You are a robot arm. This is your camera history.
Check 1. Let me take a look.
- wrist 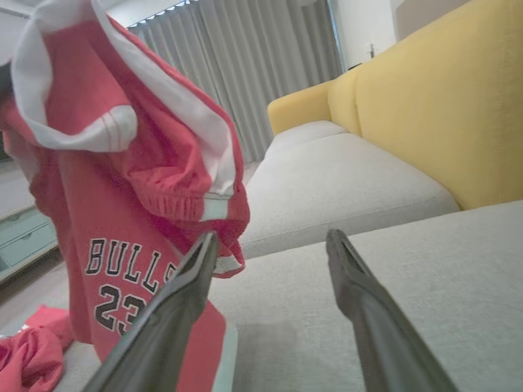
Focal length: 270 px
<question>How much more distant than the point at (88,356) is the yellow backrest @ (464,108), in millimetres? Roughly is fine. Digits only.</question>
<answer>188</answer>
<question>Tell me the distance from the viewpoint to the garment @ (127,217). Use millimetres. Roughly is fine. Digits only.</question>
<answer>162</answer>
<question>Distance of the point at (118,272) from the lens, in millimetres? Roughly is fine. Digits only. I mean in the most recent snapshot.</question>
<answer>157</answer>
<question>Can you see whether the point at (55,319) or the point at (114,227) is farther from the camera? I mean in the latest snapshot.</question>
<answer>point at (55,319)</answer>
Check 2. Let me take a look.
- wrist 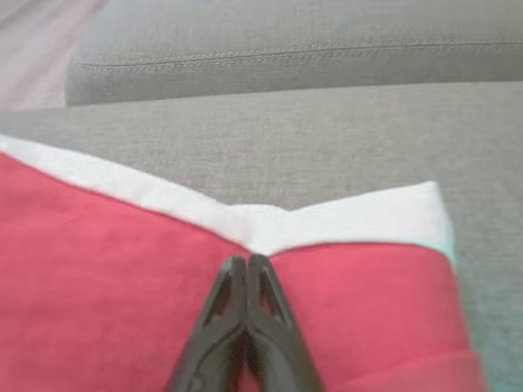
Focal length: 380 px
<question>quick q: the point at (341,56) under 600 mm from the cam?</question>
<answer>yes</answer>
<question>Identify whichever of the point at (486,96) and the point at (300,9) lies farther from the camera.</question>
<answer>point at (300,9)</answer>
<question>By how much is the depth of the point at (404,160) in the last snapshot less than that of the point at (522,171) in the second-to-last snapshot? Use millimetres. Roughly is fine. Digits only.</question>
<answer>268</answer>
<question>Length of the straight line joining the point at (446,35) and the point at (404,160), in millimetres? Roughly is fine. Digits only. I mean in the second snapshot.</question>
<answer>264</answer>
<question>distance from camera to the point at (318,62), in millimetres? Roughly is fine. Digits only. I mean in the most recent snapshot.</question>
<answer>382</answer>
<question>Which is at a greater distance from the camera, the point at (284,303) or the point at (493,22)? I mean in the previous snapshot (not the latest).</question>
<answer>point at (493,22)</answer>
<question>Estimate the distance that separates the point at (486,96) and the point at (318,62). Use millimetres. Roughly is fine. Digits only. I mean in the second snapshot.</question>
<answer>186</answer>
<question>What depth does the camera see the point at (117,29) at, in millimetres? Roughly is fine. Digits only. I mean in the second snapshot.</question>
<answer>425</answer>
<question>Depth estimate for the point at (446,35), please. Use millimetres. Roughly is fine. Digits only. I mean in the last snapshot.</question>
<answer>374</answer>
